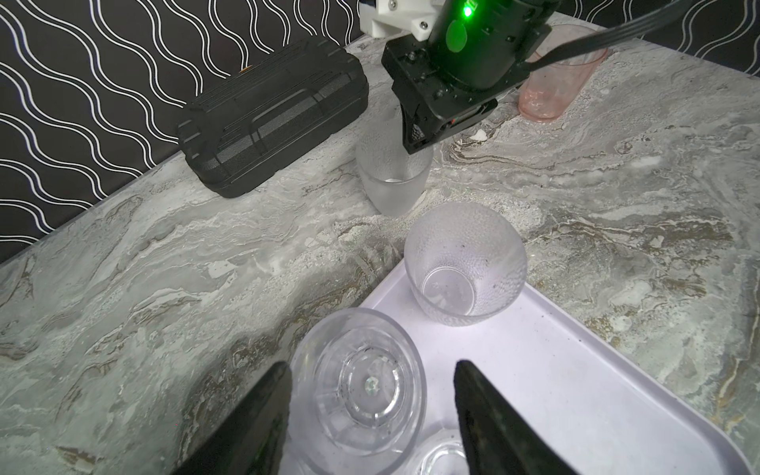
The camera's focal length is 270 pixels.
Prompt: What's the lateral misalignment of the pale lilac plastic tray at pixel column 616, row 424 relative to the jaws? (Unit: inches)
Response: right: 7.1 inches

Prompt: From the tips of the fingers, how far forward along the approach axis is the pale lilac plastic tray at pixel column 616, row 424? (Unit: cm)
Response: 5.1 centimeters

